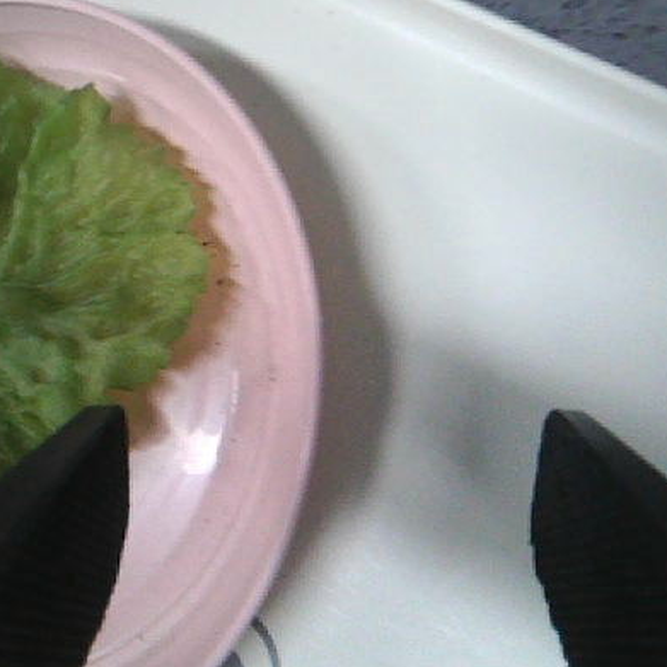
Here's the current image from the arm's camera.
How far is the pink plate at <222, 466> in front of your fingers, counting only the direction they point? 0.086 meters
Does the pink plate at <222, 466> appear on the left or right relative to the tool tip? Left
